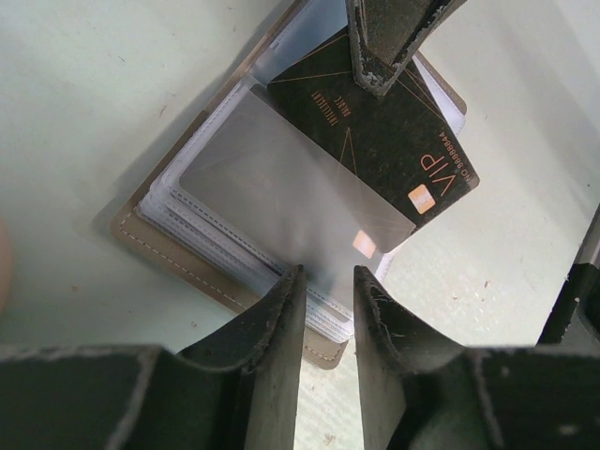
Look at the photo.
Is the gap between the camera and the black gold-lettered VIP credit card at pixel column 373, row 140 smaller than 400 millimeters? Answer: yes
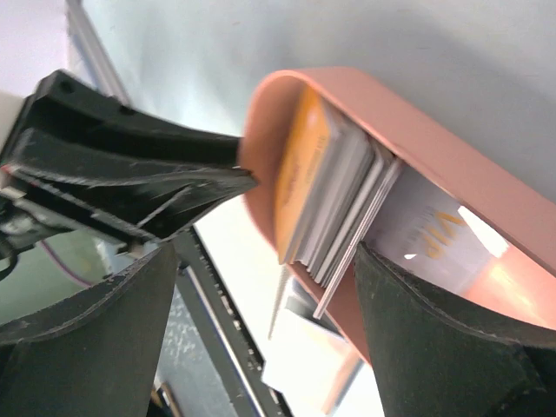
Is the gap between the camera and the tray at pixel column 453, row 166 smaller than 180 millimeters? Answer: yes
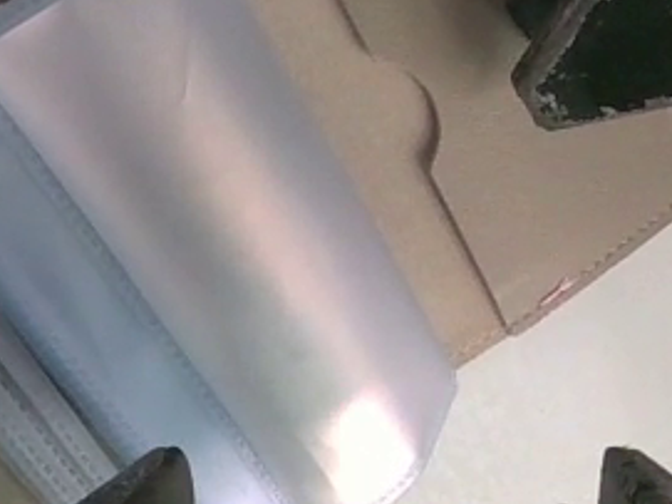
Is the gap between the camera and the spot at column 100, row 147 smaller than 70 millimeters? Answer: no
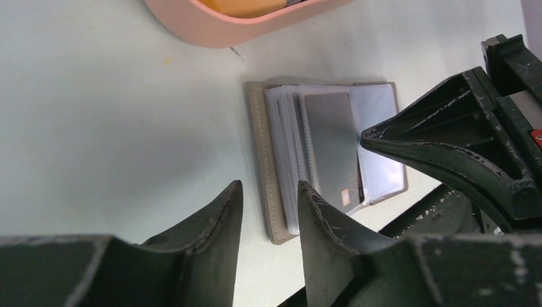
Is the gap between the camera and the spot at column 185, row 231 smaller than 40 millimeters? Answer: no
